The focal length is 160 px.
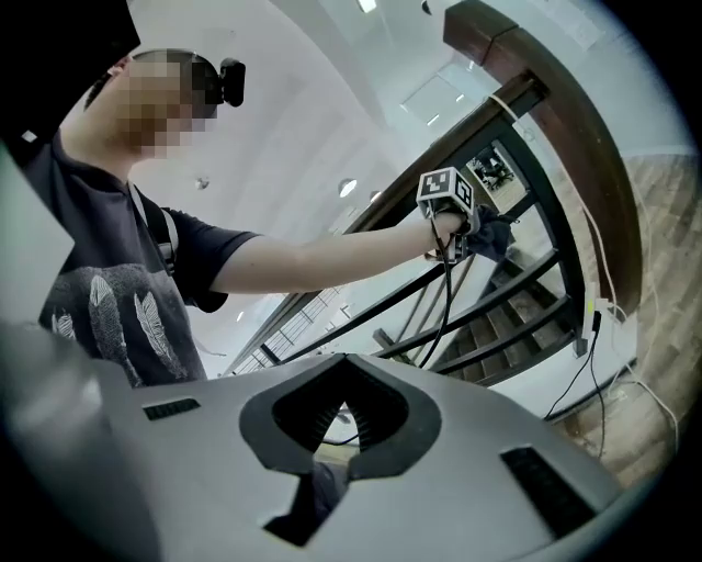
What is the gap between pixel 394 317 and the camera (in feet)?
7.075

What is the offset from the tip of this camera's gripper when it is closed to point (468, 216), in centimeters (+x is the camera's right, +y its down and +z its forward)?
(21.4, -15.8, 13.8)

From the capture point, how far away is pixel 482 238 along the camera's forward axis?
0.313 meters

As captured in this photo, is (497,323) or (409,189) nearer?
(409,189)

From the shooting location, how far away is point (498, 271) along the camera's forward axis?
1.367 m

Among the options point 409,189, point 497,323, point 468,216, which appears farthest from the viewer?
point 497,323

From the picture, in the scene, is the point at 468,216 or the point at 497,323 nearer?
the point at 468,216

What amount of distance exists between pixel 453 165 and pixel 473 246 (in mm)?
188

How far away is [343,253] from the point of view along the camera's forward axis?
0.846 ft

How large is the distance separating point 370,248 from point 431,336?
39.8 centimetres

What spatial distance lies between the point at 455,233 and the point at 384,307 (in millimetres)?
288

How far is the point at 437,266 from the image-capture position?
0.389 metres

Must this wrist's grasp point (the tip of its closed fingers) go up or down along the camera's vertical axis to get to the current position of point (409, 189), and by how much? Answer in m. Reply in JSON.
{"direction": "up", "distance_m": 0.239}

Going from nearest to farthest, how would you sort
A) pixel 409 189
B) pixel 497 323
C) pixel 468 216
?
pixel 468 216
pixel 409 189
pixel 497 323

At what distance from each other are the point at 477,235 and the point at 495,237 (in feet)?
0.158

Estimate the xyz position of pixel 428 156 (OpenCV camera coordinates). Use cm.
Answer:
(16.0, -24.7, 27.8)

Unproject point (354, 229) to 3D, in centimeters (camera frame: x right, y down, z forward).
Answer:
(1.1, -11.4, 39.8)

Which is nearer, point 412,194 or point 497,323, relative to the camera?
point 412,194

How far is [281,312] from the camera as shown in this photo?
63.3 centimetres

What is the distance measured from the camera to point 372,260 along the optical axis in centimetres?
26.2

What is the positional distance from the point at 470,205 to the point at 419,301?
71.78 inches

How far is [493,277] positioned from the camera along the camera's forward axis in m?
1.403

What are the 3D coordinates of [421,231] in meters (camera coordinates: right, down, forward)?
(0.120, -0.077, 0.262)

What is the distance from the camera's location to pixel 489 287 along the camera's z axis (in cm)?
145.0

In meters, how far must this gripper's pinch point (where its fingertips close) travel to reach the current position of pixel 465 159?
0.426

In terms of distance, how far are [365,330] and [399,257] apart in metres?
2.369
